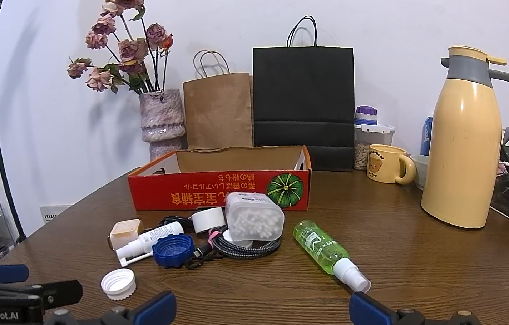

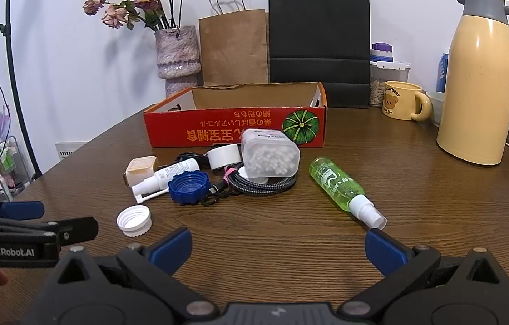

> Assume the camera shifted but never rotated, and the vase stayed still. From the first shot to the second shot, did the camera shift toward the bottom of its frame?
yes
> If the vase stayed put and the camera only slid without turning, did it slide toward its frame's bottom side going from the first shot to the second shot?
yes
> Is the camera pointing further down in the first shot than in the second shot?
no
